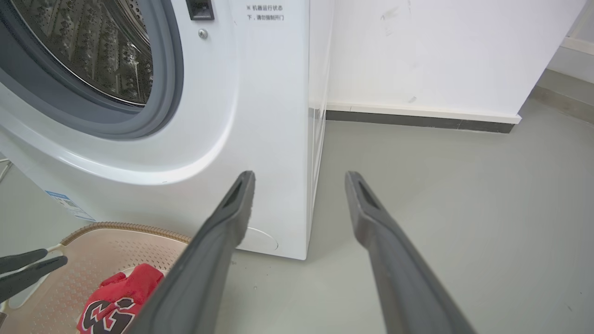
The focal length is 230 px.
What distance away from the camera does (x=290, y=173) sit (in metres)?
0.303

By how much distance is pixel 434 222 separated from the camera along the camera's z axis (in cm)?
57.4

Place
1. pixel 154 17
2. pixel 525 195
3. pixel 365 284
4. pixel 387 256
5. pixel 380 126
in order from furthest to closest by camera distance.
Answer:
pixel 380 126
pixel 525 195
pixel 365 284
pixel 154 17
pixel 387 256

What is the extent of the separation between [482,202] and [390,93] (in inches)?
17.62

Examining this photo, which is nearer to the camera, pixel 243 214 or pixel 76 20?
pixel 243 214

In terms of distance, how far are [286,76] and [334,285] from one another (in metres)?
0.443

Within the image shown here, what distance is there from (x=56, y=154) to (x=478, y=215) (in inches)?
36.78

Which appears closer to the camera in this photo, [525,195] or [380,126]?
[525,195]

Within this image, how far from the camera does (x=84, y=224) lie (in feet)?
1.953

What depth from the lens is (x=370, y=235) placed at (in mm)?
83

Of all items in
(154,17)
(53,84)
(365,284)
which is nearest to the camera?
(154,17)

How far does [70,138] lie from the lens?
0.371 m

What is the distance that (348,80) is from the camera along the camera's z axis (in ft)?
2.658

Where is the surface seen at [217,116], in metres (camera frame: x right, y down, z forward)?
(-0.096, -0.059, 0.280)

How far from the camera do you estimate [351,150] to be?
2.588 ft

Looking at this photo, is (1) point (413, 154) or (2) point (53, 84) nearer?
(2) point (53, 84)

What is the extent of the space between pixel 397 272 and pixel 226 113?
0.814 feet

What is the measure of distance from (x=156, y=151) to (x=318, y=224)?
15.72 inches

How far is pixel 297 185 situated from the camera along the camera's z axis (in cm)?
32.0

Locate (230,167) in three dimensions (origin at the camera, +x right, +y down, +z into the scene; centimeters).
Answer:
(-9.0, 0.3, 31.4)

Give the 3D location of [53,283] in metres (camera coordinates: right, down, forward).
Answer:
(-0.432, 0.212, 0.377)

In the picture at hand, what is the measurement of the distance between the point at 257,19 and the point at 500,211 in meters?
0.742

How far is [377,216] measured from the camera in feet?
0.274
